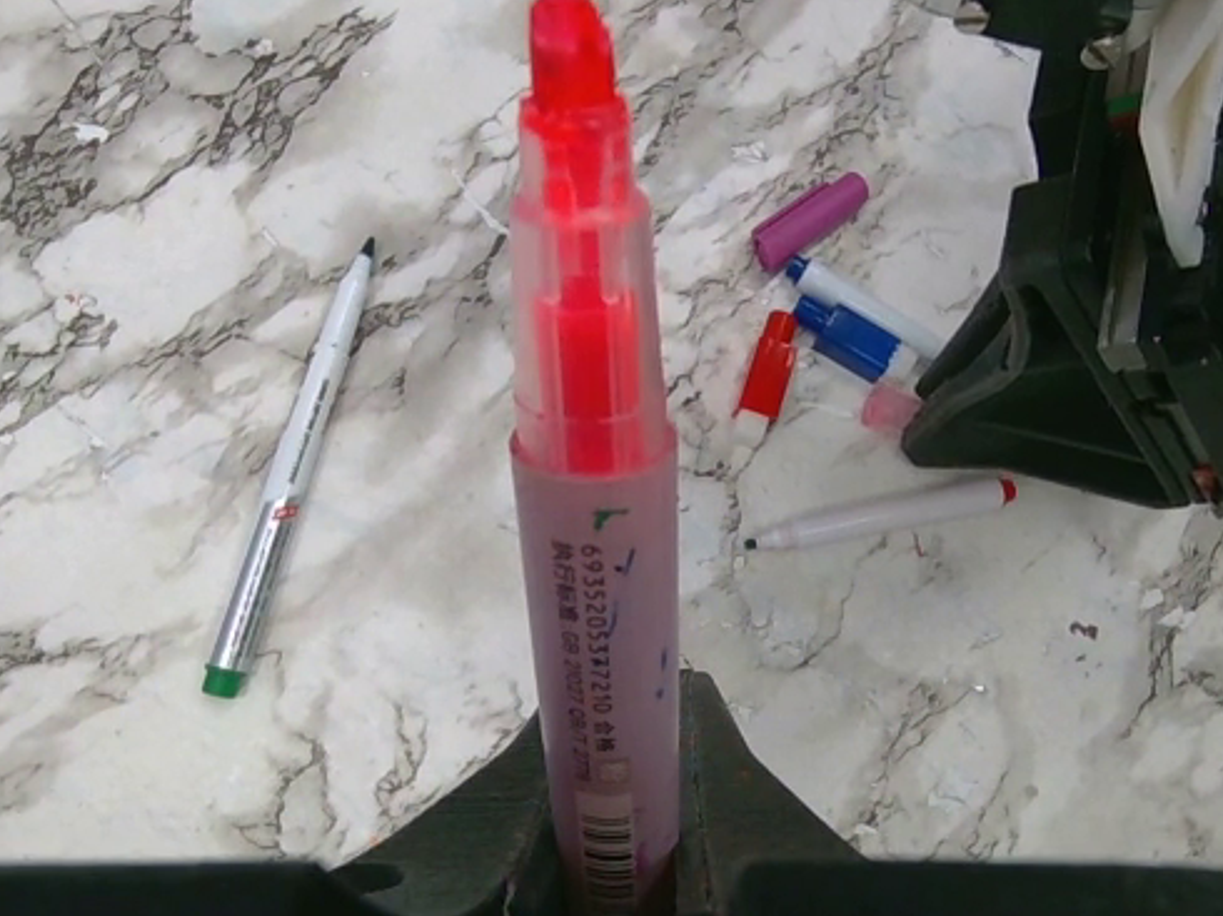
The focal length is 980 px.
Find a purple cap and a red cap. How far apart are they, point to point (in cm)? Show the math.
Purple cap: at (837, 200), depth ≈ 30.1 cm
Red cap: at (764, 393), depth ≈ 28.7 cm
Offset in the image plane ≈ 6.6 cm
Depth offset = 30.1 - 28.7 = 1.4 cm
Straight-line distance = √(offset in the image plane² + depth offset²) = √(6.6² + 1.4²) = 6.7 cm
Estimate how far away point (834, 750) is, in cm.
28.9
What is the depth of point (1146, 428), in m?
0.21
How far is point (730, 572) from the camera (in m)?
0.29
